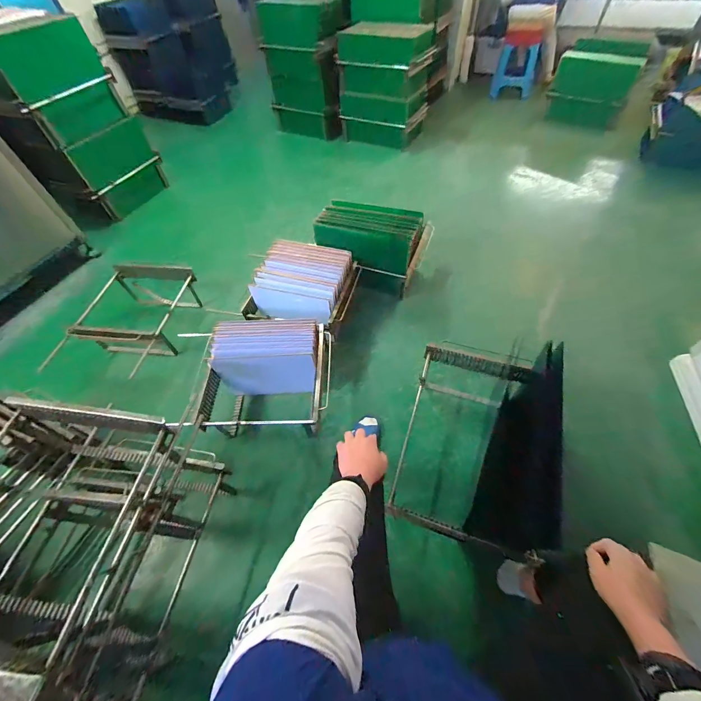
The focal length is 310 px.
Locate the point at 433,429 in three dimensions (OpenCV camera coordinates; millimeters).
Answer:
(361, 341, 1357)

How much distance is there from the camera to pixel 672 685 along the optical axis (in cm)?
39.0

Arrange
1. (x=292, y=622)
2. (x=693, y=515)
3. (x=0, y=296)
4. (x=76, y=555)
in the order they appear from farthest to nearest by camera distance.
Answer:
(x=0, y=296)
(x=693, y=515)
(x=76, y=555)
(x=292, y=622)

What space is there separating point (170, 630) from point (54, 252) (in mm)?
2411

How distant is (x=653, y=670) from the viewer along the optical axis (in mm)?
404

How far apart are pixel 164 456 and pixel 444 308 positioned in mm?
2090

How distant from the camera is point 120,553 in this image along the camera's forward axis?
0.717 metres

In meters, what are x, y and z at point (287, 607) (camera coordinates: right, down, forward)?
(-0.051, 0.206, 0.251)

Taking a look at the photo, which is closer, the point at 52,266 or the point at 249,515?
the point at 249,515

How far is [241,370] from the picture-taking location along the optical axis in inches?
54.03

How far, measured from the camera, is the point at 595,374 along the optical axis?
1.918m

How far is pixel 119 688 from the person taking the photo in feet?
2.330

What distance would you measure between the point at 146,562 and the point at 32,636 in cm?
28.3

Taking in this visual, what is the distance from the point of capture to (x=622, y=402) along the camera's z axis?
1.786 meters

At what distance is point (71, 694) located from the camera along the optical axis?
60.8 cm

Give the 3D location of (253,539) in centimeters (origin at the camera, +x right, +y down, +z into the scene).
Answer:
(-34.7, 67.8, 112.2)

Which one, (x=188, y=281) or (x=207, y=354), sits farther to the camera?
(x=188, y=281)

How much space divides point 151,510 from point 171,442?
171 mm

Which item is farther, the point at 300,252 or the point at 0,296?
the point at 0,296

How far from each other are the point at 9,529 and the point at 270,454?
82.9cm

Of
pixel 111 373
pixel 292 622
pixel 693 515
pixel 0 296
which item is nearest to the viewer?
pixel 292 622

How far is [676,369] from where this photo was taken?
153.5 cm

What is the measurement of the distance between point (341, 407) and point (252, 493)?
19.19 inches
